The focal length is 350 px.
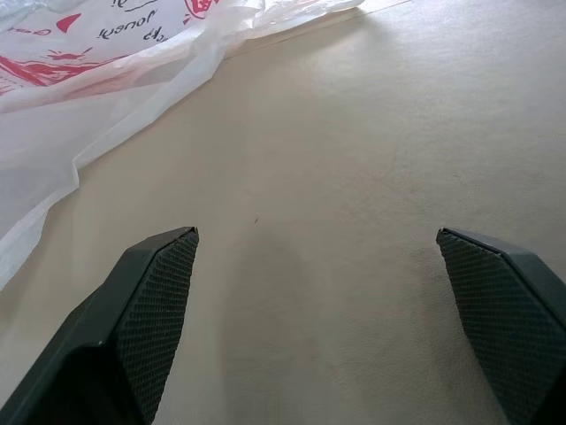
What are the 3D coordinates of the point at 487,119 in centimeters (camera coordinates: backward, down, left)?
(-13.6, -3.7, -8.0)

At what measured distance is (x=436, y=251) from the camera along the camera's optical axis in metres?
0.11

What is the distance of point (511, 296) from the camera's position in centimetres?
6.9

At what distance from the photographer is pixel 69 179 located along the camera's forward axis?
0.20 m

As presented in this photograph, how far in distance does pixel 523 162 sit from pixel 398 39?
0.342 feet

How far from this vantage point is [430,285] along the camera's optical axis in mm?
103

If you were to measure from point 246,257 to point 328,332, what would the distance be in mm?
41

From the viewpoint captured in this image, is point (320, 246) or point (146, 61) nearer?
point (320, 246)

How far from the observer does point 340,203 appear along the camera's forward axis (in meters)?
0.13

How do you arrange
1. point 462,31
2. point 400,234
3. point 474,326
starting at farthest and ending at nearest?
point 462,31, point 400,234, point 474,326

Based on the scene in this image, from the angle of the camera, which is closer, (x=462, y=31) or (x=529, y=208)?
(x=529, y=208)

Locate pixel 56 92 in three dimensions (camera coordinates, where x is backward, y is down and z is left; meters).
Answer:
(-0.231, -0.080, 0.151)

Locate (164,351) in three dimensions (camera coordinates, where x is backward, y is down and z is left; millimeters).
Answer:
(-74, 30, 25)

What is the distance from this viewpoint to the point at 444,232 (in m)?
0.09

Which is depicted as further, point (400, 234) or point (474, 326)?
point (400, 234)

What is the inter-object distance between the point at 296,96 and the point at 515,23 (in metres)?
0.11

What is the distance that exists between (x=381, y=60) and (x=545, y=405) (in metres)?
0.17

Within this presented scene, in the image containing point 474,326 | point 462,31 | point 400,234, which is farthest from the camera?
point 462,31

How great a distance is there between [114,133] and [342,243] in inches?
6.37

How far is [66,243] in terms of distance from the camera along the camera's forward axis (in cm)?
17.4

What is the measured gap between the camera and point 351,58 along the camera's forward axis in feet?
0.63

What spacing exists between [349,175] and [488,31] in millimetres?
109

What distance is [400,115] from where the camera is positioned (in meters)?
0.15
